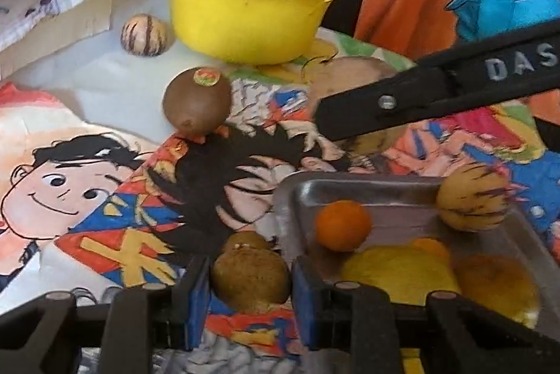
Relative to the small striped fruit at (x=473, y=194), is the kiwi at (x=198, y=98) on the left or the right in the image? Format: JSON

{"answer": "left"}

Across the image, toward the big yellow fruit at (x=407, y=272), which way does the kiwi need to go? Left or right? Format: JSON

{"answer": "right"}

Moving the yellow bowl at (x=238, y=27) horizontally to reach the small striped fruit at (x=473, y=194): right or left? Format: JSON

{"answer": "right"}

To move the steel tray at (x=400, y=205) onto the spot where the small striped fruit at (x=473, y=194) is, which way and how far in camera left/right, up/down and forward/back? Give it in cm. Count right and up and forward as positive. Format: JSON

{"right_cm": 3.9, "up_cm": 1.0, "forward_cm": -4.3}

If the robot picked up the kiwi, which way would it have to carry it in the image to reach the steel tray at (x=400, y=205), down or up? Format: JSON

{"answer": "down"}

